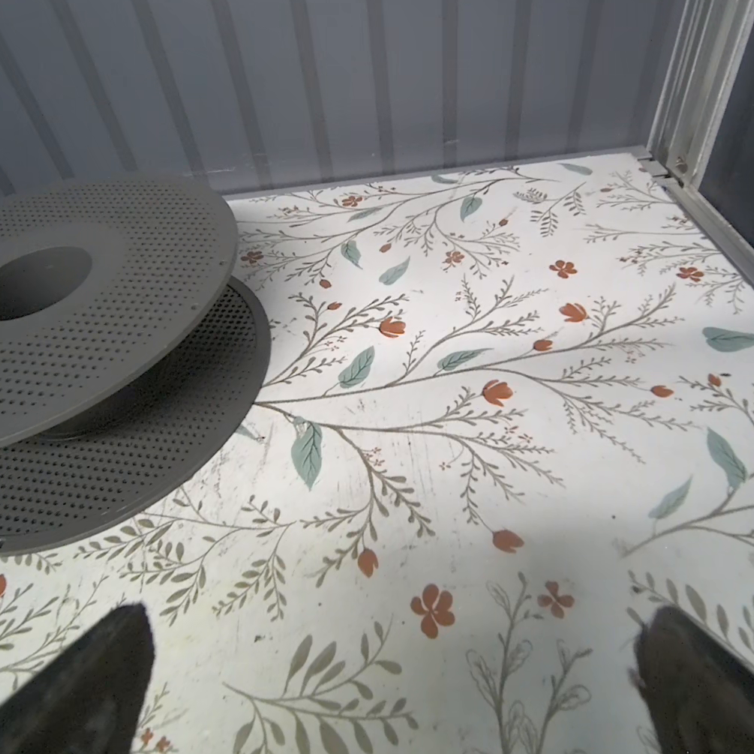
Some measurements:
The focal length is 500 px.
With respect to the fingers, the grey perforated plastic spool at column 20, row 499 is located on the left.
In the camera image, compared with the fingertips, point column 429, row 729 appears lower.
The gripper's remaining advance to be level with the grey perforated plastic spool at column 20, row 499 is 4.8 in.
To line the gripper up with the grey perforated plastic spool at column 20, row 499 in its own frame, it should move 6.9 in to the left and 3.2 in down.
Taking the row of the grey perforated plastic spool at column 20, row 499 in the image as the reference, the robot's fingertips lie below it.
